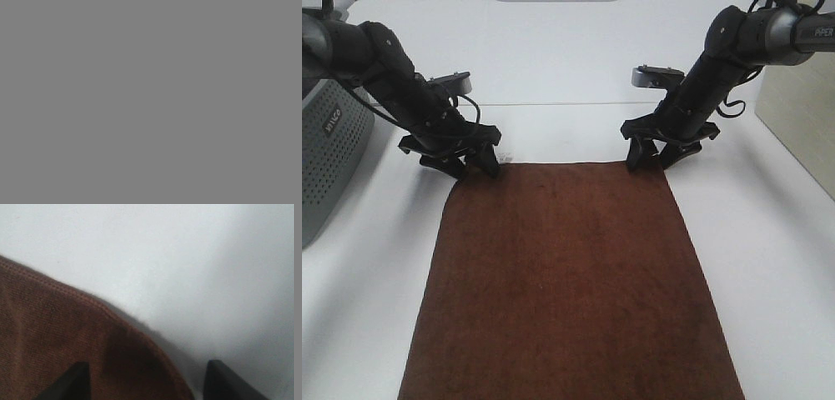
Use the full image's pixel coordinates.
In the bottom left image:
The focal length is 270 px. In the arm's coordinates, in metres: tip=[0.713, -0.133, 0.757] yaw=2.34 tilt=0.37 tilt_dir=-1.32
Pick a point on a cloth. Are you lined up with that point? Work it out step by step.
Cloth: at (54, 342)
Spot straight below the gripper: (156, 367)
Error right in the picture ≈ -0.057 m
Error up in the picture ≈ 0.008 m
Picture right, in the arm's axes = (cos(yaw), sin(yaw)) = (cos(2.34), sin(2.34)) = (-0.696, 0.718)
Picture up, in the arm's axes = (-sin(yaw), cos(yaw)) = (-0.718, -0.696)
Move = error right × picture right + error up × picture up = -0.057 × (-0.696, 0.718) + 0.008 × (-0.718, -0.696) = (0.034, -0.046) m
Goal = tip + move = (0.713, -0.133) + (0.034, -0.046) = (0.747, -0.179) m
Length of the move = √(0.034² + (-0.046)²) = 0.057 m
Lined up (within 0.02 m)? 0.057 ≥ 0.02, so no
